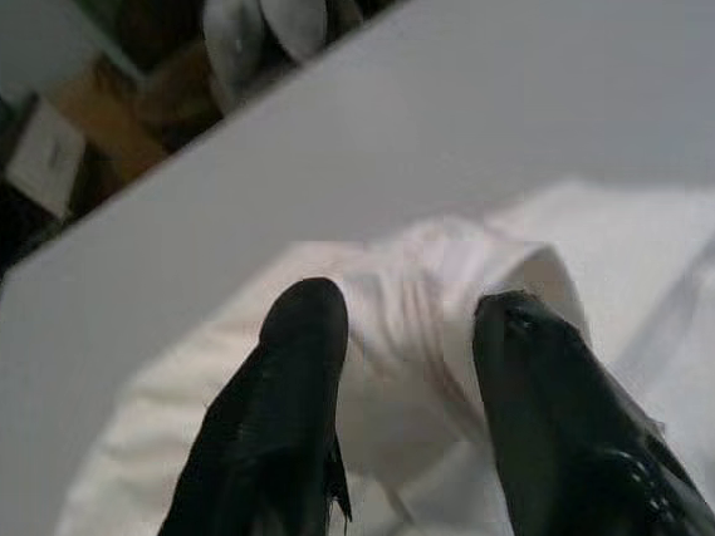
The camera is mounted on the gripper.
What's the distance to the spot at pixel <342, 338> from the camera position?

8.9 centimeters

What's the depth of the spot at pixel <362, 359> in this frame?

11.1 centimeters

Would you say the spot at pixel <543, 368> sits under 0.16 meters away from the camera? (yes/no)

yes

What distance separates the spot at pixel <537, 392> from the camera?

7.0 centimeters

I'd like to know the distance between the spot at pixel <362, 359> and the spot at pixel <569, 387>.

5.2 centimeters

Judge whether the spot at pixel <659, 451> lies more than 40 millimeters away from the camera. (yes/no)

yes

